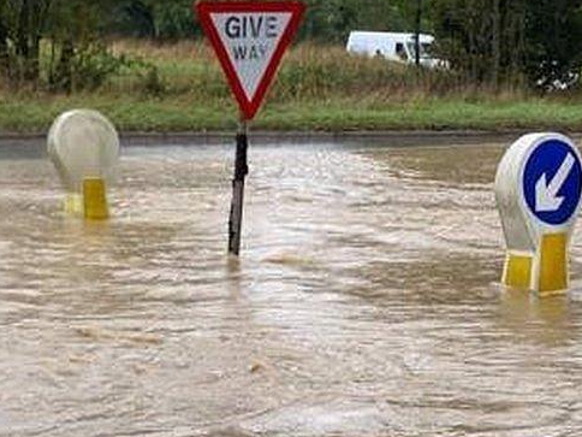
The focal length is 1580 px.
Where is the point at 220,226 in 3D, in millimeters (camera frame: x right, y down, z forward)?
(-615, 73, 13950)

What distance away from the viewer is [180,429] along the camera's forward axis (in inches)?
264

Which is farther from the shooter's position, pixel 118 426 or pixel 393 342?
pixel 393 342

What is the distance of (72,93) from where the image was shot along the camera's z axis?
30396 mm

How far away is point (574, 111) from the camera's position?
1224 inches

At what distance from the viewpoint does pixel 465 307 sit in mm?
9804

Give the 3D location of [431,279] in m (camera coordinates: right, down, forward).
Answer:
(0.98, 0.43, 11.05)

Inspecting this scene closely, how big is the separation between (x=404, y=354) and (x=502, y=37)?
1236 inches

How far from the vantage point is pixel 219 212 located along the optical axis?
15135mm

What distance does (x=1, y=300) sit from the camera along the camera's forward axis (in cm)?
997

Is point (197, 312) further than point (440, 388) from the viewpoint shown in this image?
Yes

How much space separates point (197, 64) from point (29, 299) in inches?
981

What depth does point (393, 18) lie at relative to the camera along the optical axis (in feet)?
206

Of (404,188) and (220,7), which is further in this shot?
(404,188)

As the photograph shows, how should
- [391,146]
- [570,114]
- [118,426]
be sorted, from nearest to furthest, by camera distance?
[118,426], [391,146], [570,114]

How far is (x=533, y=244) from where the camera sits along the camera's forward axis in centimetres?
1026

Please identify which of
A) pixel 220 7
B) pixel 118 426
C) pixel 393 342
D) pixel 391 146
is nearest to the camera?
pixel 118 426

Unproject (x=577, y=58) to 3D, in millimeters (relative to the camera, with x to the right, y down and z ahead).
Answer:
(7586, -4235, 41523)

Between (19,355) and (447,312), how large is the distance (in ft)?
8.99

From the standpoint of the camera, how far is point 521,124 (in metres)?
28.9

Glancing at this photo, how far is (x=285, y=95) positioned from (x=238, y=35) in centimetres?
2151

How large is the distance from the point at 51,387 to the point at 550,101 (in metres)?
28.4

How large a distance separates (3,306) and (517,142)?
3435mm
